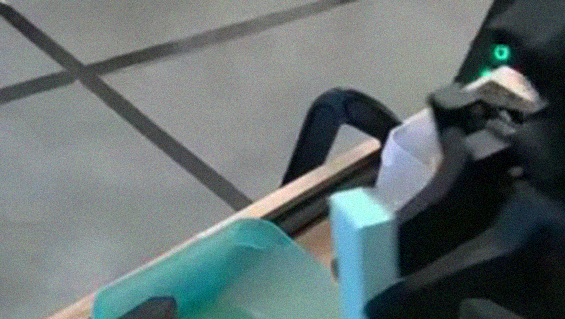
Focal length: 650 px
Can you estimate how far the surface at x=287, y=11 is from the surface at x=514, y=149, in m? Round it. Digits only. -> 2.6
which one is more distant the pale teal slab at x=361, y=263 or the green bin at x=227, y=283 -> green bin
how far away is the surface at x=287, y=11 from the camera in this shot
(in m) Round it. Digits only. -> 2.8
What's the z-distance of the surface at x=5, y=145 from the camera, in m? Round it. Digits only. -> 1.7
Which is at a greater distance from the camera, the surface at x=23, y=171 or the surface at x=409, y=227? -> surface at x=23, y=171
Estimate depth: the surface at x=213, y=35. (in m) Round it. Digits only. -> 2.5
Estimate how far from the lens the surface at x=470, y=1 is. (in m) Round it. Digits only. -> 3.5
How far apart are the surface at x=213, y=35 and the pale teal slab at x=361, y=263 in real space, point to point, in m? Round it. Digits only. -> 2.3
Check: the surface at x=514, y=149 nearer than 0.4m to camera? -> yep
